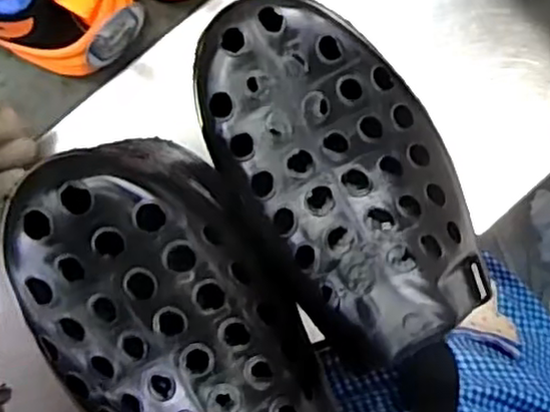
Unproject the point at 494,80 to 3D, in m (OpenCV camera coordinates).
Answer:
(0.156, -0.089, 0.477)

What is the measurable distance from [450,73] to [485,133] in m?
0.05

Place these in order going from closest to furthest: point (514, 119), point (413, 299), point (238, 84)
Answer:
point (413, 299)
point (238, 84)
point (514, 119)

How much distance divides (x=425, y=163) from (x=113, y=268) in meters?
0.12

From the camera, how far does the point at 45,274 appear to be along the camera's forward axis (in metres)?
0.23

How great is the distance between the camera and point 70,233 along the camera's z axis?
8.98 inches

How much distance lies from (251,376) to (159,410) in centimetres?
3.3

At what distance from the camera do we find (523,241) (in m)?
0.93

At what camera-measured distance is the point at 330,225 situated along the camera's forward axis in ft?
0.79

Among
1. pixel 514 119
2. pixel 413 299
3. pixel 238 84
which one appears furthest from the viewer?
pixel 514 119

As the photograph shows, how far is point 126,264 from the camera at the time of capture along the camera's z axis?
0.752 feet

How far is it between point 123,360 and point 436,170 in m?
0.13

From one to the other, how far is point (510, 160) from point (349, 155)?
0.27 metres

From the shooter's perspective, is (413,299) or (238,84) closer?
(413,299)

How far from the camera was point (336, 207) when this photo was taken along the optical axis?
245 mm

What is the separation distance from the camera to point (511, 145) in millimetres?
478

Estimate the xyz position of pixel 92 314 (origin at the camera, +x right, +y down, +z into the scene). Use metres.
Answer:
(-0.060, 0.036, 0.235)

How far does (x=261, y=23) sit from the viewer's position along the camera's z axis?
0.832ft

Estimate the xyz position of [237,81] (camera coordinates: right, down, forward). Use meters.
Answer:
(-0.012, -0.044, 0.253)

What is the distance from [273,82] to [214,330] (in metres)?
0.09

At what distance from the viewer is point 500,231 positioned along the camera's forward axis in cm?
94.3

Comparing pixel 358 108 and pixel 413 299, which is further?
pixel 358 108

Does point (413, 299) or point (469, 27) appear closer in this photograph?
point (413, 299)
